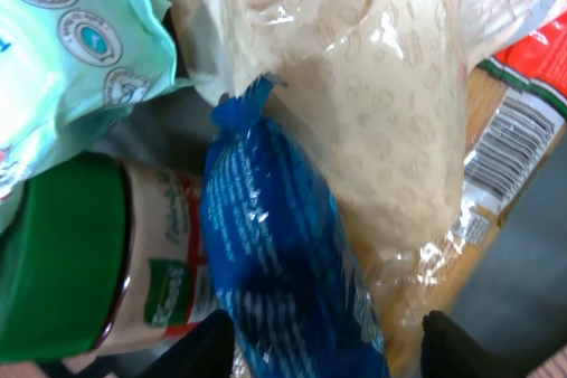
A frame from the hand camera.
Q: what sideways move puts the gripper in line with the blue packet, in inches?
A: 0.3 inches to the left
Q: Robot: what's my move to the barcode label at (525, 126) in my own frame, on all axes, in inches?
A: 3.0 inches to the right, then 1.5 inches up, then 2.5 inches forward
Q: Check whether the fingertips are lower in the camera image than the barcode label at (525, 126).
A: yes
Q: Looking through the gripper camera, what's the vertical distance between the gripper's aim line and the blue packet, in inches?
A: 0.7 inches up
